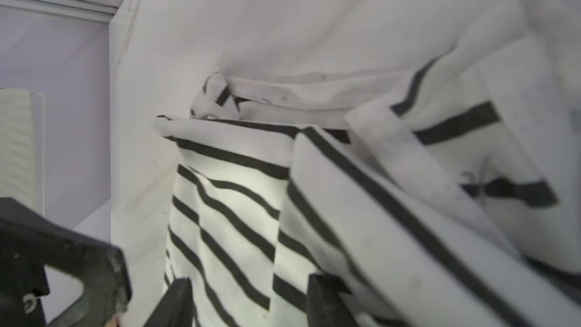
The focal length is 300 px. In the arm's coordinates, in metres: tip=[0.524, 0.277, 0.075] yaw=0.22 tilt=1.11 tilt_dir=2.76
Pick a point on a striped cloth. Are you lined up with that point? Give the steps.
Striped cloth: pixel (332, 214)
Where the gripper would land, going straight down: (286, 279)
Offset right in the picture ≈ 0.023 m
Offset up in the picture ≈ 0.026 m
Picture right, in the arm's axes = (cos(yaw), sin(yaw)) = (cos(0.22), sin(0.22)) = (0.976, 0.218)
Picture up, in the arm's axes = (-sin(yaw), cos(yaw)) = (-0.218, 0.976)
Move = offset right × picture right + offset up × picture up = 0.023 × (0.976, 0.218) + 0.026 × (-0.218, 0.976) = (0.017, 0.030) m
Target = tip + move = (0.524, 0.277) + (0.017, 0.030) = (0.541, 0.307) m
Length of the move = √(0.017² + 0.030²) = 0.034 m
Lined up (within 0.02 m)? 0.034 ≥ 0.02, so no
